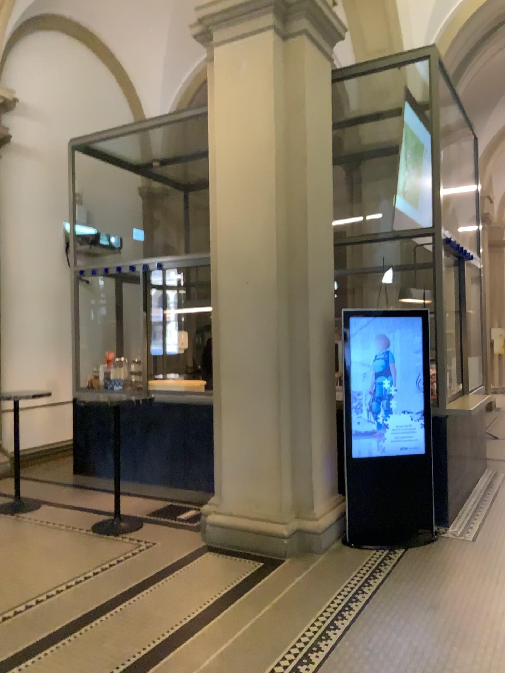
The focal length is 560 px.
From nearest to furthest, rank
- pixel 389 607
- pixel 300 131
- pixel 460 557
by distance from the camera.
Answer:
pixel 389 607
pixel 460 557
pixel 300 131

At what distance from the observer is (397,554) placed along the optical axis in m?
4.11

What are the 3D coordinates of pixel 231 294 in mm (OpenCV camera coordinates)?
(-158, -274, 4453)

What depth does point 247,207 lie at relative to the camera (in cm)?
440

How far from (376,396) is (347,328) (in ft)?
1.95

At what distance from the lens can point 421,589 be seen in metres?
3.54

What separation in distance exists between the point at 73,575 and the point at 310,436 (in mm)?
1938

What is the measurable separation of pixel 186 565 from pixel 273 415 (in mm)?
1235

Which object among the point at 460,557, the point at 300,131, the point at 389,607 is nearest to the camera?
the point at 389,607

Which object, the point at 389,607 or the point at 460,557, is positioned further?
the point at 460,557

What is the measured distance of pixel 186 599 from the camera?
3459 mm

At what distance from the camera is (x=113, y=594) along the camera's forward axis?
3531 mm

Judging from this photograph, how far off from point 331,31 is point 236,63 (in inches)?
33.0

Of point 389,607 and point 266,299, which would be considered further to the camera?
point 266,299

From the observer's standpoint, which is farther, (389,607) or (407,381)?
(407,381)

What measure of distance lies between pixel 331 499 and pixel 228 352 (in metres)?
1.49

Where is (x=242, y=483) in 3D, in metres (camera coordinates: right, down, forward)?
(-0.07, 1.21, 4.41)

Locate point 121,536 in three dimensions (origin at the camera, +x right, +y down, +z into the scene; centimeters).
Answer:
(-104, 166, 451)

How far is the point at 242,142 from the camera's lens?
4.44 m

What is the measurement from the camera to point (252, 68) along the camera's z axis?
438 centimetres

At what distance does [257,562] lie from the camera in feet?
13.1

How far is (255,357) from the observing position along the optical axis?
4328 millimetres

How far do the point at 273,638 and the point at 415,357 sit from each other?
245 cm
